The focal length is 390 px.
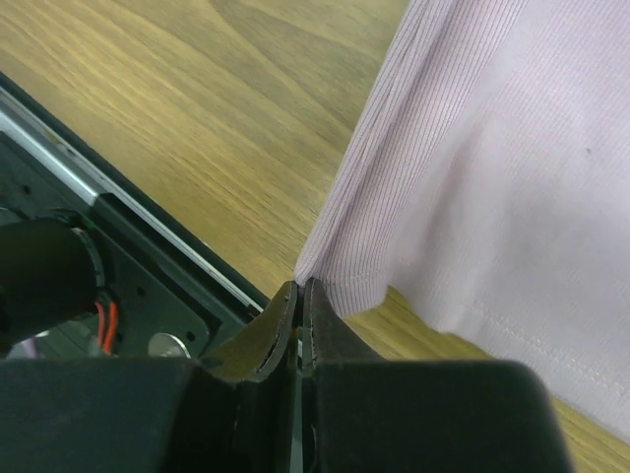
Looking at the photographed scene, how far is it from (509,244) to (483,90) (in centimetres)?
5.9

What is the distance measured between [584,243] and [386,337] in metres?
0.09

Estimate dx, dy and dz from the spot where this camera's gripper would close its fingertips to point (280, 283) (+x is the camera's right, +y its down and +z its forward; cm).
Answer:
(-1.4, 0.3, 5.1)

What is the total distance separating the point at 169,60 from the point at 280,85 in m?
0.06

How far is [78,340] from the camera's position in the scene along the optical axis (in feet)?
0.91

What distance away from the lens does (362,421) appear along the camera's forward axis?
0.100 feet

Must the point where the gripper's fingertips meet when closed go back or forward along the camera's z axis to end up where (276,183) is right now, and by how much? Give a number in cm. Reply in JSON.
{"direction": "forward", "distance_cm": 3.7}

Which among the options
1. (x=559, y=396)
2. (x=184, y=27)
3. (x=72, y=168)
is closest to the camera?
(x=559, y=396)

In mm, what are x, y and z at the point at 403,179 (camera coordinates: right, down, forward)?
(33, -22, 147)

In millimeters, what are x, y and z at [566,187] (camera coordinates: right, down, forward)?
(90, -19, 139)

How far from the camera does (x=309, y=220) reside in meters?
0.18

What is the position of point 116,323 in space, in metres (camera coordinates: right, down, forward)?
(-0.128, 0.054, 0.247)

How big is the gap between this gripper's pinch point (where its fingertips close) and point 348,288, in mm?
19

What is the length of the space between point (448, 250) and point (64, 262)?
19.8cm

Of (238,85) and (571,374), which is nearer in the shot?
(571,374)

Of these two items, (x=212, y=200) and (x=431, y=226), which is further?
(x=212, y=200)

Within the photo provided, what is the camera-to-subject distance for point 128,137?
21.4 centimetres

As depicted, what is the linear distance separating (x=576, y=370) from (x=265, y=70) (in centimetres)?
18.1

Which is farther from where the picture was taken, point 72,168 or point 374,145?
point 72,168

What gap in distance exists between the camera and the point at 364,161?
5.49 inches

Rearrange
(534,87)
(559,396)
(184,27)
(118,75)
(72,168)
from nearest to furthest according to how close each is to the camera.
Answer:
(534,87) < (559,396) < (184,27) < (118,75) < (72,168)

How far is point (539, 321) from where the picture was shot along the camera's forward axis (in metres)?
0.15

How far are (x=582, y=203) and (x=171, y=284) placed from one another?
20.1 cm

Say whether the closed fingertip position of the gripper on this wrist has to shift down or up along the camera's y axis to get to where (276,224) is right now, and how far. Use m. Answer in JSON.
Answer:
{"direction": "up", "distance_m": 0.027}

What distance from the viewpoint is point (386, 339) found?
185 mm

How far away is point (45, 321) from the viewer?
203 mm

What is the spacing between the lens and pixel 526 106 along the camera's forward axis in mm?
138
